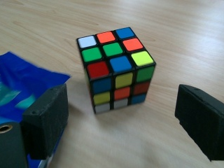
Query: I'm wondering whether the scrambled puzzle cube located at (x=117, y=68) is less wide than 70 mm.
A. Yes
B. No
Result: A. Yes
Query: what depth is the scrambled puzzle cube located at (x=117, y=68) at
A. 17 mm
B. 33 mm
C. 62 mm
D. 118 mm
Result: D. 118 mm
